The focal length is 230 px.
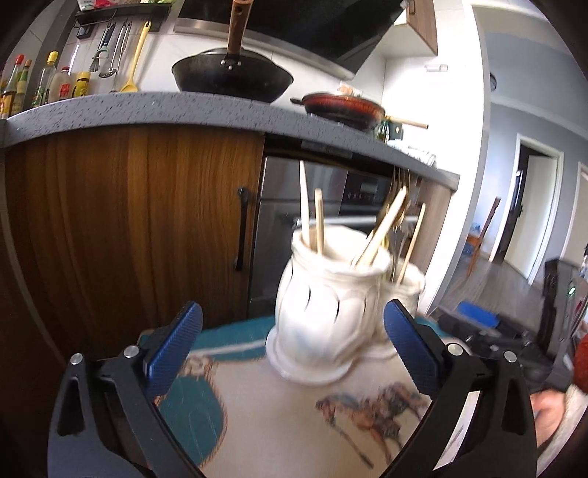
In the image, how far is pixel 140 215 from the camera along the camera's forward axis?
0.280m

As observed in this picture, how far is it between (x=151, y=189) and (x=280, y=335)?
0.263 m

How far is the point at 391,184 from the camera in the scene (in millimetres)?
584

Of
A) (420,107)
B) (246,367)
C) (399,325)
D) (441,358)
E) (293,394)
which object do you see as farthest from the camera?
(420,107)

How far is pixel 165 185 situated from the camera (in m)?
0.286

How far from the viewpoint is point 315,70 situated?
0.874 meters

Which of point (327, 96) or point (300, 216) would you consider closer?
point (300, 216)

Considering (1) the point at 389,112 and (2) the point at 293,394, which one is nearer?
(2) the point at 293,394

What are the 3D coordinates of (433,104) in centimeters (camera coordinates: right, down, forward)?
(78.1, -74.6, 88.8)

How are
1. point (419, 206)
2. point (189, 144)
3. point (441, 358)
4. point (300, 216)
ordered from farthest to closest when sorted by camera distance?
1. point (419, 206)
2. point (300, 216)
3. point (189, 144)
4. point (441, 358)

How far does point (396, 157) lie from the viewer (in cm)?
50.8

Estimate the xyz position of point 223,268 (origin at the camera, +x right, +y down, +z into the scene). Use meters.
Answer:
(-0.123, 0.050, 0.397)

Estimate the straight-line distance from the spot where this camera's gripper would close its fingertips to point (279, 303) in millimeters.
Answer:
64

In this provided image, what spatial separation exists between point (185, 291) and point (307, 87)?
1.013m

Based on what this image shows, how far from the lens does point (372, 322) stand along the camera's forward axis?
0.616 feet

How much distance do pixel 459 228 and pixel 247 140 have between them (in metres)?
1.091

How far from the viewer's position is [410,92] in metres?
0.983

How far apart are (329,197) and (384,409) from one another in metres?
0.403

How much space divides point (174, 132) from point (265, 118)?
5.33 inches

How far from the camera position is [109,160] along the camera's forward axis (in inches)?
8.76

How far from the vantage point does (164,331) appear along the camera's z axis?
0.078m

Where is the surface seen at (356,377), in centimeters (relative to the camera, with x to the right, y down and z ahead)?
(7.7, 16.0, 22.4)

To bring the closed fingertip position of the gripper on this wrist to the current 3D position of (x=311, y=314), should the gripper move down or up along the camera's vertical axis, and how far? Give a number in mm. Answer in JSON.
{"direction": "down", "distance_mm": 21}

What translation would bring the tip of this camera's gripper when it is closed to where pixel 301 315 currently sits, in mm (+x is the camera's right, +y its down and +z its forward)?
(9, 23, 41)

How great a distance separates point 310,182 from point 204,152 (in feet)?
0.689

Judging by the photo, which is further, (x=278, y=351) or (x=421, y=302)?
(x=421, y=302)

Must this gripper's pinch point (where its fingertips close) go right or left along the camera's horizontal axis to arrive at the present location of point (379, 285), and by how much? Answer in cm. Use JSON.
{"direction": "right", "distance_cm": 7.6}
